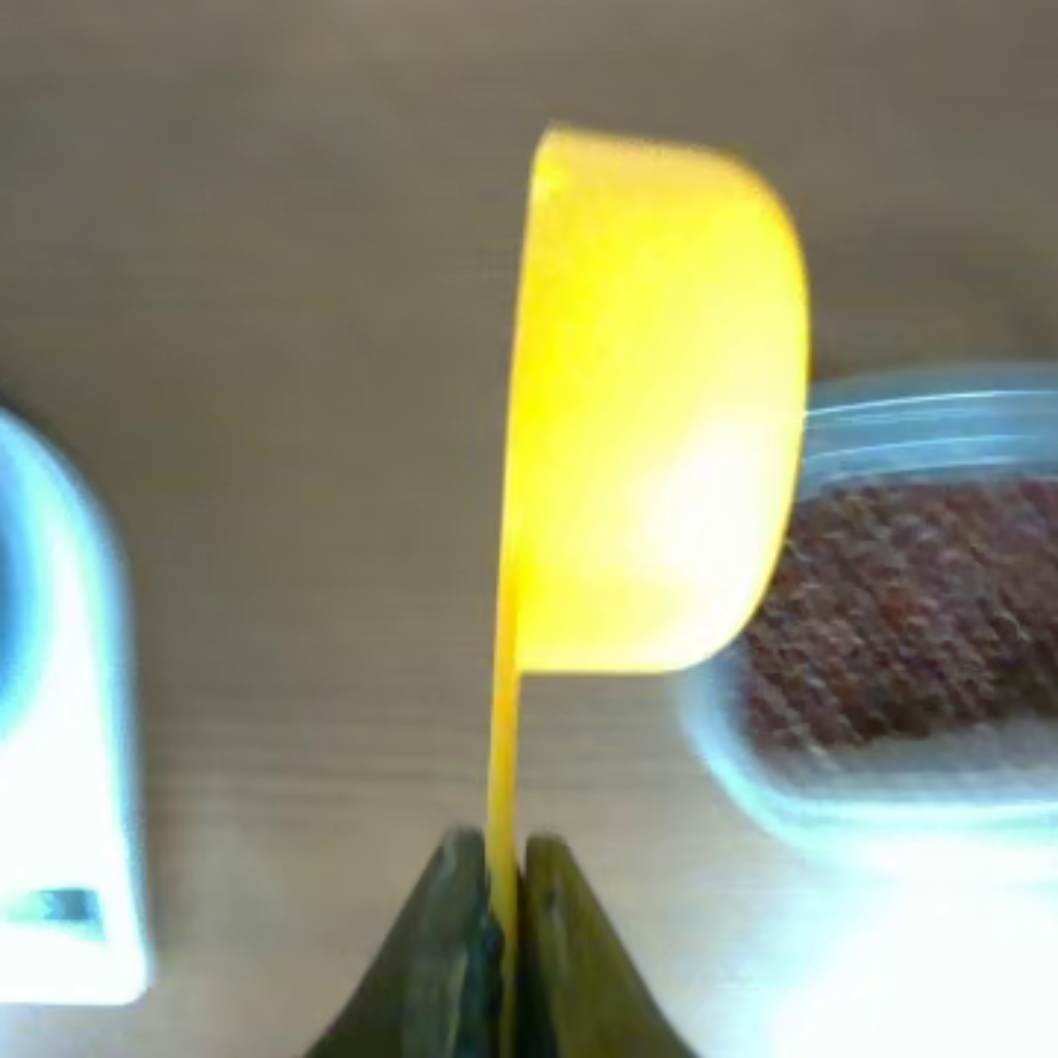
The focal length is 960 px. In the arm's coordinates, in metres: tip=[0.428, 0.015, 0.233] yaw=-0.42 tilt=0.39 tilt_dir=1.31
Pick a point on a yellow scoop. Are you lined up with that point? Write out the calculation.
Yellow scoop: at (662, 333)
Spot straight below the gripper: (562, 600)
Error right in the image ≈ 0.015 m
Error up in the image ≈ 0.055 m
Image right, in the arm's axes = (cos(yaw), sin(yaw)) = (cos(-0.42), sin(-0.42)) = (0.913, -0.408)
Image up, in the arm's axes = (-sin(yaw), cos(yaw)) = (0.408, 0.913)
Move = error right × image right + error up × image up = 0.015 × (0.913, -0.408) + 0.055 × (0.408, 0.913) = (0.036, 0.044) m
Target = tip + move = (0.428, 0.015) + (0.036, 0.044) = (0.464, 0.059) m
Length of the move = √(0.036² + 0.044²) = 0.057 m
Lined up (within 0.02 m)? 0.057 ≥ 0.02, so no
